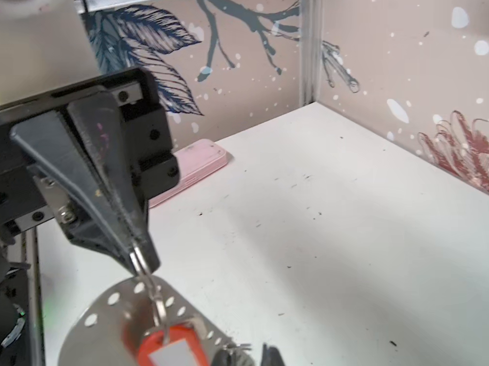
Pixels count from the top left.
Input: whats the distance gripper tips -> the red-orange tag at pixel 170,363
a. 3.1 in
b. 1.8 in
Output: b
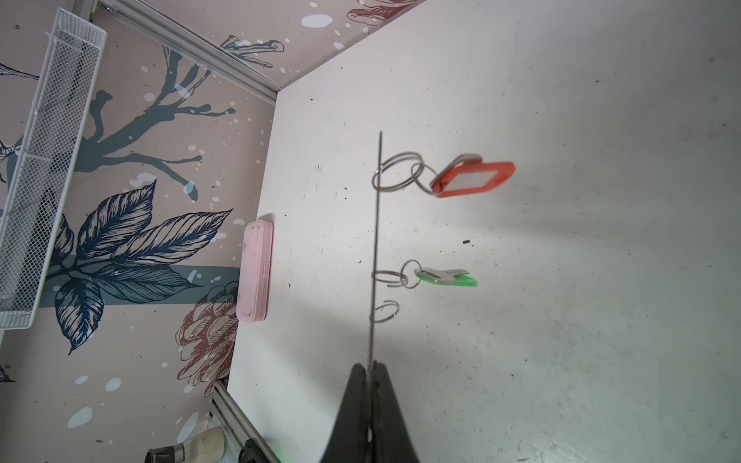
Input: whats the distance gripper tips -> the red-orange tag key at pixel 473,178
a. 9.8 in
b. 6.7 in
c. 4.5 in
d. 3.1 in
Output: a
